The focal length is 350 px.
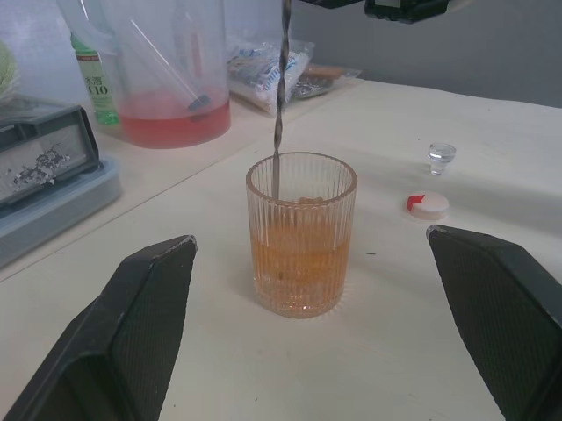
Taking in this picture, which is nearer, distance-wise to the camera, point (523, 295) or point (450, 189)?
point (523, 295)

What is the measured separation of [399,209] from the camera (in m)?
0.331

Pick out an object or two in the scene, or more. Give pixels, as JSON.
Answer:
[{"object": "glass", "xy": [301, 236]}]

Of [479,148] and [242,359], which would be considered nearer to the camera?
[242,359]

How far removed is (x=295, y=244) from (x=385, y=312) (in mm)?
81

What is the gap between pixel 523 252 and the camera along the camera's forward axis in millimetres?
73

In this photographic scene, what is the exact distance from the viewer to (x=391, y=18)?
0.643 feet

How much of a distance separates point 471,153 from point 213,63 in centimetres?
35.3

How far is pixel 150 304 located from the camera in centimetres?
6.8

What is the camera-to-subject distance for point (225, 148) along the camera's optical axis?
0.459 metres

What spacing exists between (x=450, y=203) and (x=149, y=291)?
1.085 ft

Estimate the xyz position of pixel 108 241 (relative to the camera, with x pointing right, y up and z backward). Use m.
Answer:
(-0.156, -0.030, -0.301)

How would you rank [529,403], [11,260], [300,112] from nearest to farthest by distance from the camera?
[529,403] < [11,260] < [300,112]

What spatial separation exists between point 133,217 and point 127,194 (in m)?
0.047

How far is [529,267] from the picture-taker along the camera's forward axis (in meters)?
0.068

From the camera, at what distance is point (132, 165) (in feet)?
1.387

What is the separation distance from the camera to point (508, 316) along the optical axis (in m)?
0.067

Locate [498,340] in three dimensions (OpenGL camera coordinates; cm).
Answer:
(4.5, -2.8, -7.0)
